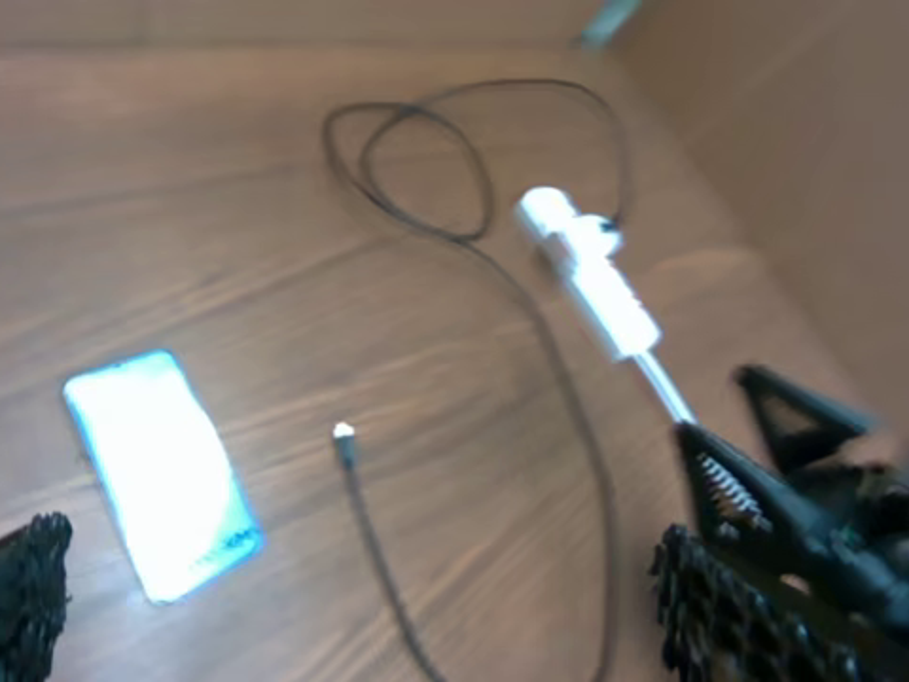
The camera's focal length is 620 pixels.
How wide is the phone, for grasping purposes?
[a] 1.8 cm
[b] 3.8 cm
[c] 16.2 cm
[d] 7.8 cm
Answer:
[d]
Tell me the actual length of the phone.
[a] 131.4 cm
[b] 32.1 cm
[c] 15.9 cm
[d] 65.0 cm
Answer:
[c]
